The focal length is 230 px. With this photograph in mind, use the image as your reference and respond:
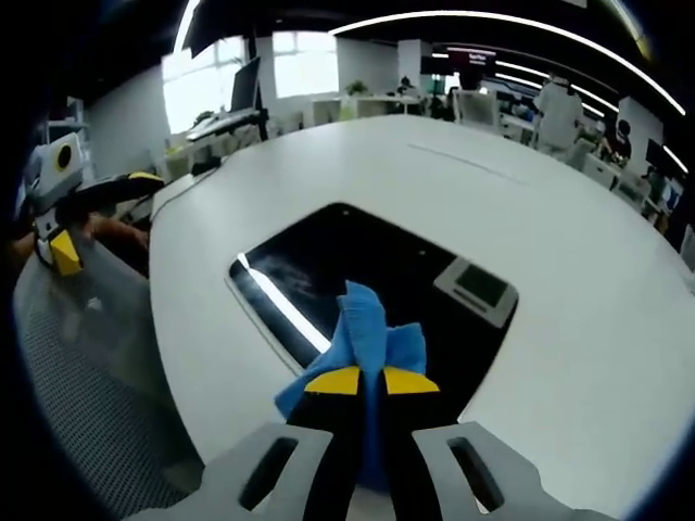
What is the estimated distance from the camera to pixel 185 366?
0.13 meters

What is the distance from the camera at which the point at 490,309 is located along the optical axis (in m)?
0.15

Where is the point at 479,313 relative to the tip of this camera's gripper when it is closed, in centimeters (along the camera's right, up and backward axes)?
(7.8, 2.0, -2.4)

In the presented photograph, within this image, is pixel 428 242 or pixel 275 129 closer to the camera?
pixel 428 242

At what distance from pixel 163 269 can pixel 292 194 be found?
209 millimetres

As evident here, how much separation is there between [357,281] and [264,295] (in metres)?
0.08

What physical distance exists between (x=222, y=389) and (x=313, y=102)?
4901 mm

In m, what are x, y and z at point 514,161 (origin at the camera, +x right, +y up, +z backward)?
(0.433, 0.294, -0.489)

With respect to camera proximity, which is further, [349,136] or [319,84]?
[319,84]

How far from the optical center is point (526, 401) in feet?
0.34

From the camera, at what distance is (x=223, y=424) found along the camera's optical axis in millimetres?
101

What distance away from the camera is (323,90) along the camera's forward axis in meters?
4.28

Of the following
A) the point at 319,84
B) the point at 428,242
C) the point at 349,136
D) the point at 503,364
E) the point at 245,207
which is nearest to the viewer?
the point at 503,364

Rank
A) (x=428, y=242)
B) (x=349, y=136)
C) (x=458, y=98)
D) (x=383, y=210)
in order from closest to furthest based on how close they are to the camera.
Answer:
(x=428, y=242), (x=383, y=210), (x=349, y=136), (x=458, y=98)

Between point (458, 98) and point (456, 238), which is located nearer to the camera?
point (456, 238)

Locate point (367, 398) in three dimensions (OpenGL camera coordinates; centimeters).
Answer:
(0.4, -6.0, -9.1)

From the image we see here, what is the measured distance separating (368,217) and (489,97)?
197.8 centimetres

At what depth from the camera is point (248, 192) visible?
33.7 centimetres

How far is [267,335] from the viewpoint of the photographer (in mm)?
148

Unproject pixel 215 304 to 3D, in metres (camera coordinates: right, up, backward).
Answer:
(-0.127, -0.034, -0.173)

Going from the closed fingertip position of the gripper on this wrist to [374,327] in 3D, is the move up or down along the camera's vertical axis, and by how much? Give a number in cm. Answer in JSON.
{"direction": "up", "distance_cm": 2.2}

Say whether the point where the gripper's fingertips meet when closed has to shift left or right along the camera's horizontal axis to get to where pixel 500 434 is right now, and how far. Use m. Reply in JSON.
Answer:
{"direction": "right", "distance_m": 0.074}

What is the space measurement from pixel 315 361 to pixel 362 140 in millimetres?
573

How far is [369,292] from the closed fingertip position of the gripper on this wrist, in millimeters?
41

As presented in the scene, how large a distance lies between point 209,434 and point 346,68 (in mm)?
6548

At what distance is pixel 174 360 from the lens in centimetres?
13.0

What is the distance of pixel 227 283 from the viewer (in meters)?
0.19
